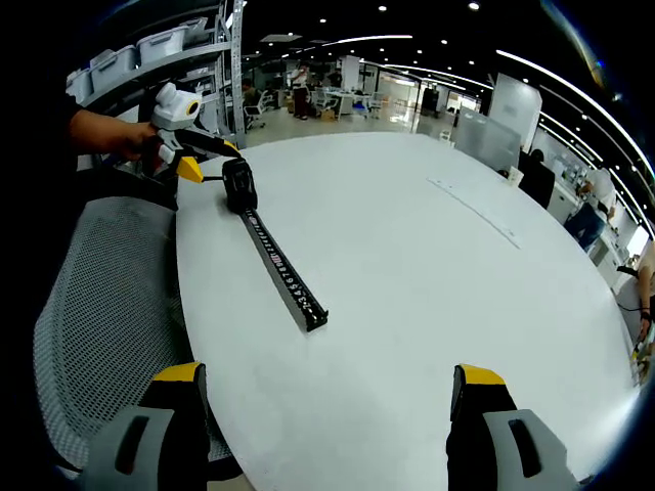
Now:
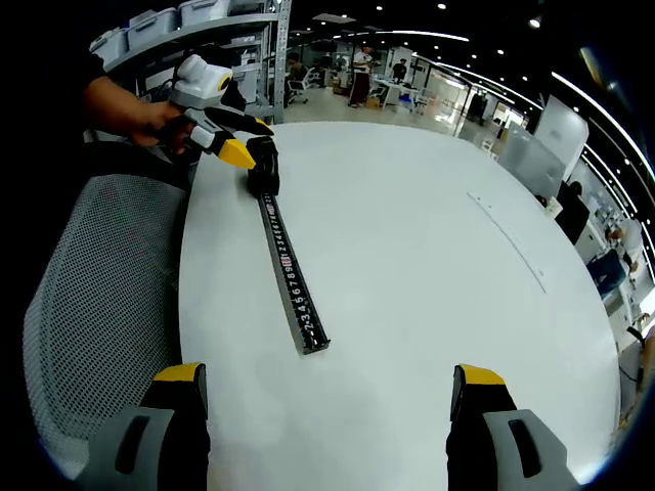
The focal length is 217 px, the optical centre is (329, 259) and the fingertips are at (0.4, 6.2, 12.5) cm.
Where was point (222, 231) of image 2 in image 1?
[213, 244]
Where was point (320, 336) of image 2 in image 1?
[317, 311]
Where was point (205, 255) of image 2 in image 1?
[200, 265]
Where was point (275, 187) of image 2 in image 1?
[254, 202]
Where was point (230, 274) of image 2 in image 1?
[227, 279]
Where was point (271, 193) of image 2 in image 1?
[251, 208]
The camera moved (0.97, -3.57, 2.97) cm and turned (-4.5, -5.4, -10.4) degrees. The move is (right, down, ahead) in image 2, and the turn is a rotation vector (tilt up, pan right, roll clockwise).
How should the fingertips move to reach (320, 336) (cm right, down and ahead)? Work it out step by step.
Same point in image 1: (317, 311)
Lens distortion: small
Corrected for the turn = (317, 311) rotated by (4.5, 5.4, 10.4) degrees = (330, 292)
Disparity in y = 292 - 336 = -44 px
Pixels from centre = 292 - 259 = 33 px
Depth = (focal length × move down - pixels from centre × move ahead) / disparity = (217 × (-3.57) - 33 × 2.97) / (-44) = (-774.69 - 98.01) / (-44) = -872.7 / (-44) = 19.8 cm
Right of the camera ≈ -0.9 cm
Down from the camera ≈ 7.3 cm
From the fingertips = (right, down, depth) - fingertips = (-0.9, 7.3, 19.8) - (0.4, 6.2, 12.5) = (-1.3, 1.1, 7.3) cm
Would the fingertips close on that exact spot? no
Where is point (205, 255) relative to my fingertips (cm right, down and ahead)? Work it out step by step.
Same point in image 1: (200, 265)
Lens distortion: too large to triangulate
Depth ≈ 24.2 cm
Right of the camera ≈ -15.7 cm
Down from the camera ≈ -0.6 cm
From the fingertips = (right, down, depth) - fingertips = (-15.7, -0.6, 24.2) - (0.4, 6.2, 12.5) = (-16.1, -6.8, 11.7) cm
Would the fingertips close on that exact spot? no
